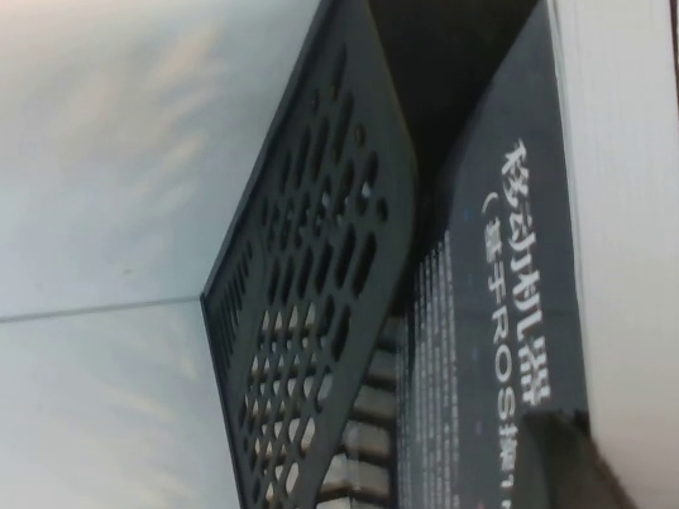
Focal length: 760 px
When the surface at <119, 494> and the surface at <23, 124> are compared by distance to the camera, the closer is the surface at <23, 124>.
The distance between the lens and the surface at <20, 409> is 44.0 centimetres.
As the crow flies, the surface at <157, 383> to the surface at <23, 124> is 21.6 centimetres.
The distance of the surface at <119, 494> from the surface at <20, 409> is about 7.6 centimetres.
